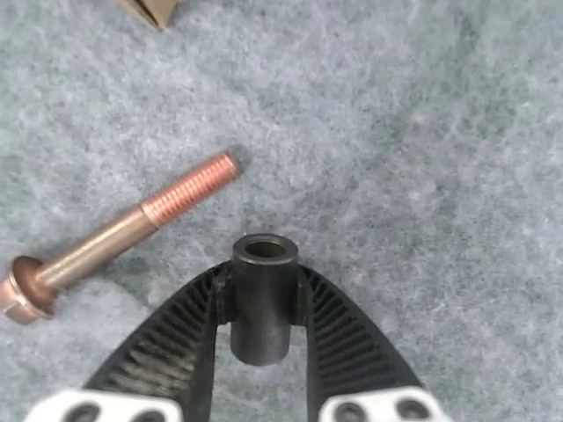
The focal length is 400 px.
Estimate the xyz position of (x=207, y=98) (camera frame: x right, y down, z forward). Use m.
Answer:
(-0.025, -0.034, 0.121)

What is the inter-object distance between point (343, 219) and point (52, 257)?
0.09m

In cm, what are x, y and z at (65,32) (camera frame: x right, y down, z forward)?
(-6.5, -5.2, 11.4)

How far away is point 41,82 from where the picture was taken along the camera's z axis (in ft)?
0.38

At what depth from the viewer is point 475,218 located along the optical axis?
0.13 meters

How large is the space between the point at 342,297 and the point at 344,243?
26 mm

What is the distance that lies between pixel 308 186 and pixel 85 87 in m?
0.07

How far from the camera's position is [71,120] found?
0.12m

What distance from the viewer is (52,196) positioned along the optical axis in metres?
0.12

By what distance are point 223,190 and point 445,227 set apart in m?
0.07

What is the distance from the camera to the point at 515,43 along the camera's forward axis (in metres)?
0.13

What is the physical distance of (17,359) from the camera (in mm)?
125

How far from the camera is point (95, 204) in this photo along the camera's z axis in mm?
121

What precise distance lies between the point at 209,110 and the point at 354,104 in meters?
0.04

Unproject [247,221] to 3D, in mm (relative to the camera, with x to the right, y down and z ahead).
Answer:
(-14, 3, 126)

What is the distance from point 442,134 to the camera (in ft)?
0.42

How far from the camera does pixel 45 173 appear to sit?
4.67 inches

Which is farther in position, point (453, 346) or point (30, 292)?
point (453, 346)

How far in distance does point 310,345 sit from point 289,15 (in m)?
0.09
